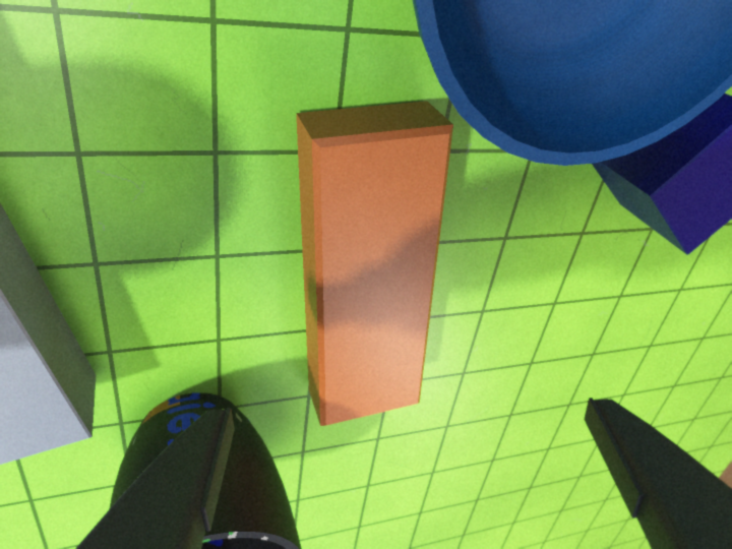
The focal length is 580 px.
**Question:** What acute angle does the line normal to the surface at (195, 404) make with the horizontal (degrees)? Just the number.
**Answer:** 21

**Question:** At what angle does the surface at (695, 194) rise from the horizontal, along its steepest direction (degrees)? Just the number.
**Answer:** 0

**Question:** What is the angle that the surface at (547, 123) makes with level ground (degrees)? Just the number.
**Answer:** 64

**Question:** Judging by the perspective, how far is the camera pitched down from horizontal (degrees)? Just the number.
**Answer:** 49

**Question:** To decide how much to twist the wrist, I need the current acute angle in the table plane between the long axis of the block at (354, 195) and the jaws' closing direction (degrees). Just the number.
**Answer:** 88

